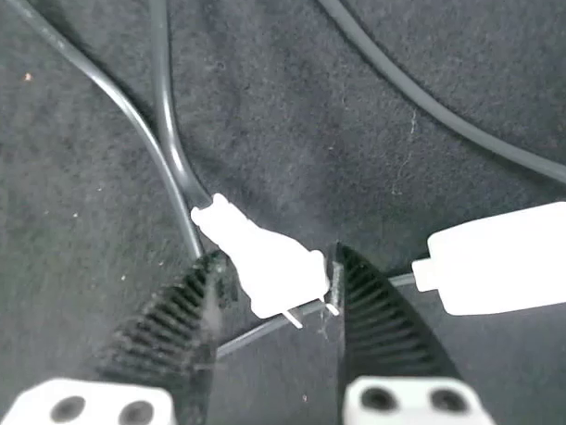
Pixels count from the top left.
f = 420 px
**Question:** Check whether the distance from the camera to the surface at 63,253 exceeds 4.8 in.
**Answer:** Yep.

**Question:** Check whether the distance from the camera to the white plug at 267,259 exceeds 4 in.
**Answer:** Yep.

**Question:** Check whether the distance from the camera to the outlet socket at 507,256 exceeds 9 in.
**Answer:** Nope.

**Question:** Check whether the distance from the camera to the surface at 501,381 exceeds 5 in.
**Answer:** Yep.

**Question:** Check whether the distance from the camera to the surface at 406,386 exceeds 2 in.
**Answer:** Yep.

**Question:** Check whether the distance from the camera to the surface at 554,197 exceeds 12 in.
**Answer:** Nope.

